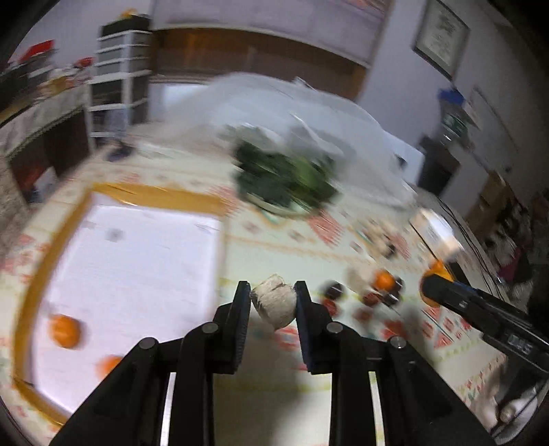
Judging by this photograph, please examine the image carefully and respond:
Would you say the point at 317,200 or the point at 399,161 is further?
the point at 399,161

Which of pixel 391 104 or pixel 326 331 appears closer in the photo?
pixel 326 331

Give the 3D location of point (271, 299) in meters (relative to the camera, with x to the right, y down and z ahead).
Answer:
(-0.001, 0.034, 0.103)

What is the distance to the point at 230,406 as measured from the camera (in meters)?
0.144

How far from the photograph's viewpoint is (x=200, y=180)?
36.9 centimetres

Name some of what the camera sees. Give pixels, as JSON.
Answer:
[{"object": "clear dome cover", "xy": [309, 103]}]

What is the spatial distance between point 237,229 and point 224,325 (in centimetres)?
23.1

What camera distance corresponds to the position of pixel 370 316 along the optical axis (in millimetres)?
252

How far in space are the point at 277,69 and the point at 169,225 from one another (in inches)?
55.03

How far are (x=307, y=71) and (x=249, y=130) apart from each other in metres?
1.042

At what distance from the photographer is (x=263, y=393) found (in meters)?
0.160

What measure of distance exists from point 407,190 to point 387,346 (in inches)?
21.20

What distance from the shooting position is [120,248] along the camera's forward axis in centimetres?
22.3

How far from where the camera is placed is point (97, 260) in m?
0.199

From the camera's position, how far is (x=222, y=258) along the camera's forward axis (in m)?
0.264

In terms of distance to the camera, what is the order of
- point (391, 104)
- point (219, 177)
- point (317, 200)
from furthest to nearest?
point (391, 104) → point (219, 177) → point (317, 200)

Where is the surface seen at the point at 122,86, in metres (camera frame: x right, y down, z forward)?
(-0.906, -0.884, 0.791)

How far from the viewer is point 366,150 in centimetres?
47.7
